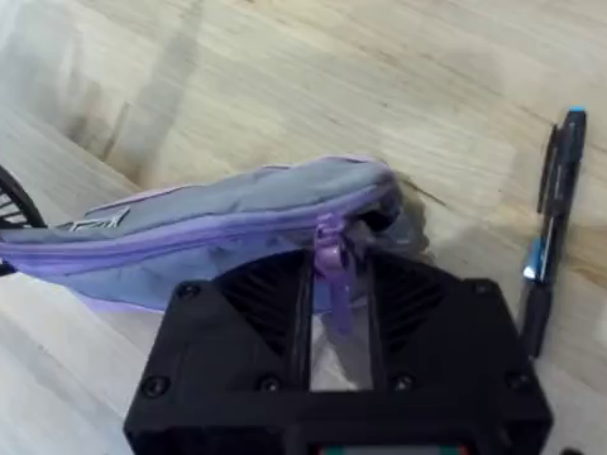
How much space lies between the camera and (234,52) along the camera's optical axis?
309 mm

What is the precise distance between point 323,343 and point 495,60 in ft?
0.620

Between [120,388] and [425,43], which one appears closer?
[425,43]

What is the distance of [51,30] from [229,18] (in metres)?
0.155

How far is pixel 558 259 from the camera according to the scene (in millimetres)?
229

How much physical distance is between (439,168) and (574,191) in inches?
2.76

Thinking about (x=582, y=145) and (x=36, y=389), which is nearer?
(x=582, y=145)

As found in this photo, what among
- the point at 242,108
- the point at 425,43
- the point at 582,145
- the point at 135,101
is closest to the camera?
the point at 582,145

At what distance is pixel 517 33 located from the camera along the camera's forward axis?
247mm

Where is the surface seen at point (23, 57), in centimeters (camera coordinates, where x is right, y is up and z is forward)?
(-21.9, 13.4, 37.5)

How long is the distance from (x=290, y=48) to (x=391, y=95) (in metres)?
0.075

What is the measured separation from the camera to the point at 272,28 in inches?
11.84

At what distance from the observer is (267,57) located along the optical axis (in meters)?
0.300

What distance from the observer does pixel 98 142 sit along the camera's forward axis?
34.3cm

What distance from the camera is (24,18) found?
1.241 ft

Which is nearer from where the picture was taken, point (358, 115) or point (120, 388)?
point (358, 115)

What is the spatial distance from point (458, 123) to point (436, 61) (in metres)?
0.039

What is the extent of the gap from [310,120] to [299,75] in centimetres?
3.1

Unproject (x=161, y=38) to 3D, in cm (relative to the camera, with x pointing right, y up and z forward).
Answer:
(-10.0, 13.4, 33.1)

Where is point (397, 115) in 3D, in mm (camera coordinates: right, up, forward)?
(55, 66, 268)

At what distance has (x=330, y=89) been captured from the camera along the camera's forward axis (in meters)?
0.284

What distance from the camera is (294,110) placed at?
11.46 inches

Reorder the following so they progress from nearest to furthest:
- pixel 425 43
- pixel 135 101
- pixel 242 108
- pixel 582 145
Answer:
pixel 582 145
pixel 425 43
pixel 242 108
pixel 135 101
